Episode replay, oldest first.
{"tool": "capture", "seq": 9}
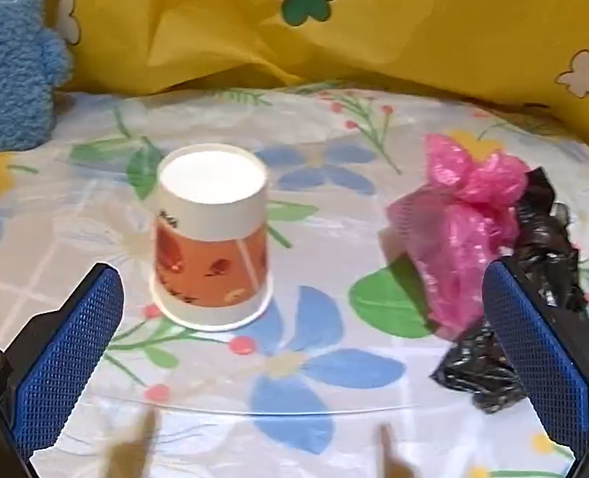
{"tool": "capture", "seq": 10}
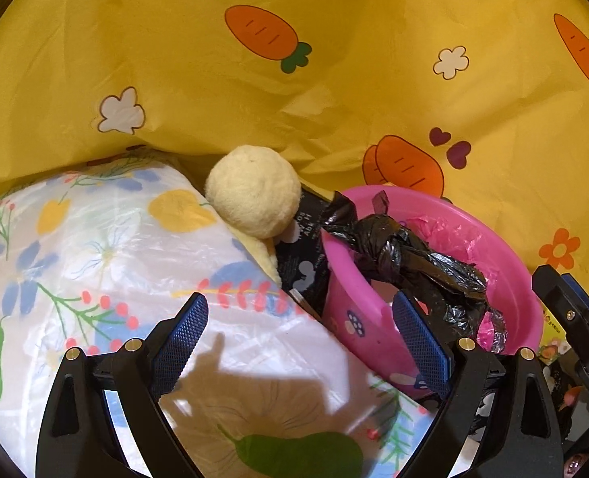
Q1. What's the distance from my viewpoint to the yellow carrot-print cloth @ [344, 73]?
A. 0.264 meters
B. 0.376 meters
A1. B

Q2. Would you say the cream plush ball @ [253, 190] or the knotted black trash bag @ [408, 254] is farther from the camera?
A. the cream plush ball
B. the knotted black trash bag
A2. A

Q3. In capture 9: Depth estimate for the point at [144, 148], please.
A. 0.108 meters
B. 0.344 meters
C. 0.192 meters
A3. B

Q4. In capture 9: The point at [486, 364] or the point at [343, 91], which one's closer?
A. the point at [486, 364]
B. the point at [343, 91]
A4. A

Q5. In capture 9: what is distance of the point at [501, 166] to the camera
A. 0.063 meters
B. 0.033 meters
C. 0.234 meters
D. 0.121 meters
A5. C

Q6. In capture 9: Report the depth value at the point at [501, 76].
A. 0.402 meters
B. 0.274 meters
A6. A

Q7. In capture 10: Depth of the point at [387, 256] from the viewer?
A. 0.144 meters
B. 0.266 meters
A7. A

